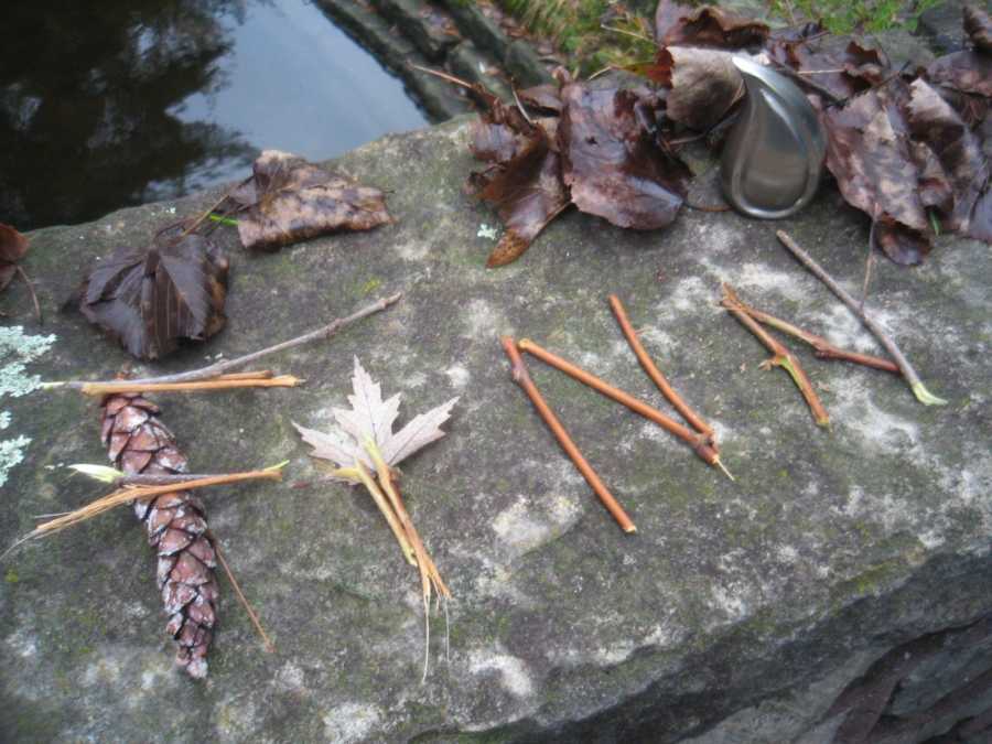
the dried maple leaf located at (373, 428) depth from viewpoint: 22.3 inches
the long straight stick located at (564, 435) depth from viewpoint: 22.4 inches
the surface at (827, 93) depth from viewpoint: 26.7 inches
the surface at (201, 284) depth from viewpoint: 24.2 inches
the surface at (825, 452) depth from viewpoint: 22.3 inches
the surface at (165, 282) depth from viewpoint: 24.1 inches
